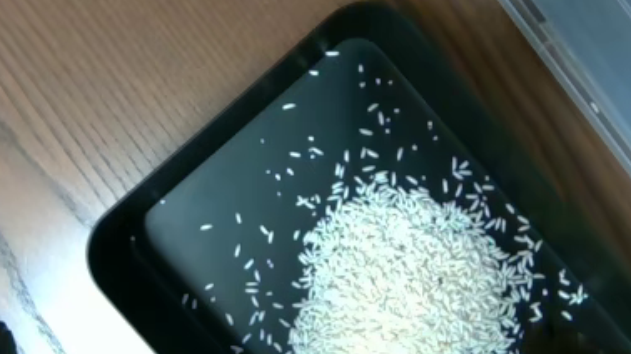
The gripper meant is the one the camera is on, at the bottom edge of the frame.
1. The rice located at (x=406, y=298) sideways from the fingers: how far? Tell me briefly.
2.9 inches right, roughly.
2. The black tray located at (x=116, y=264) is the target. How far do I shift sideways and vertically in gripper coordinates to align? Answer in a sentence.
It's 3.1 inches left and 4.1 inches down in the gripper's frame.
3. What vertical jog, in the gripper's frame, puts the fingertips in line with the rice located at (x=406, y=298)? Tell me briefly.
Move 4.7 inches down.
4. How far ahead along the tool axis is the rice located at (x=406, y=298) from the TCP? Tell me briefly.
I'd say 6.0 inches.
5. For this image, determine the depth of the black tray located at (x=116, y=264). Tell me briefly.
About 11.2 inches from the camera.
